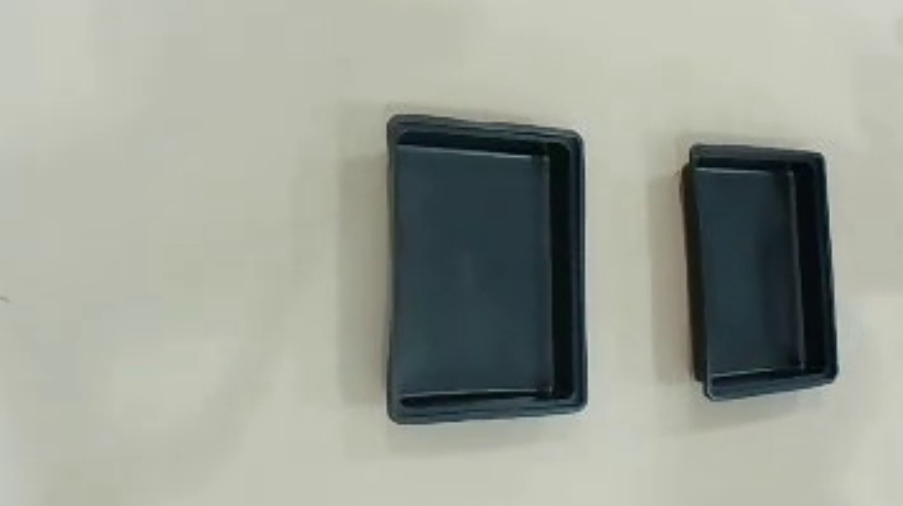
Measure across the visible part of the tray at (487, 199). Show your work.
True size ≈ 12.7 cm
Opposite edges: (392, 270), (583, 270)
Size in the image = 583 - 392 = 191 px
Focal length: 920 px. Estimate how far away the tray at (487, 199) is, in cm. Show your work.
Distance from the camera = focal length × true size / size in the image = 920 × 12.7 / 191 = 61.2 cm
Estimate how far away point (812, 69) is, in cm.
75.6
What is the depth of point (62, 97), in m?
0.48
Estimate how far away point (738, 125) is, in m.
0.72
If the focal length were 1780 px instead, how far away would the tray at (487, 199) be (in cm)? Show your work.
Distance from the camera = focal length × true size / size in the image = 1780 × 12.7 / 191 = 118.4 cm
